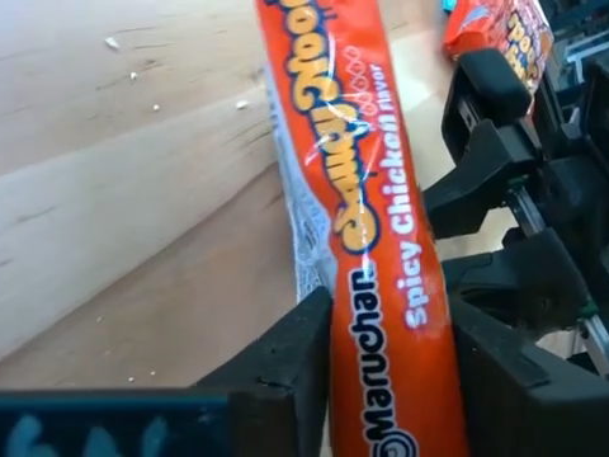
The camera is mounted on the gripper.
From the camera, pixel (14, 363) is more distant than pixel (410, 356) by 2.4 cm.
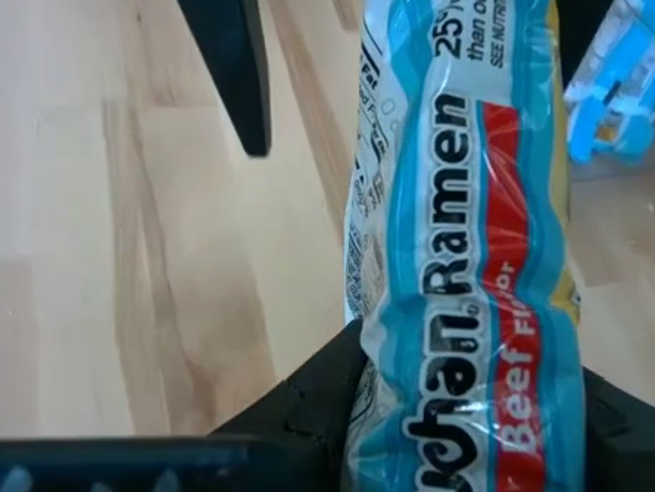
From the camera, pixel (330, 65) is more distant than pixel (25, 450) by 25.6 cm.
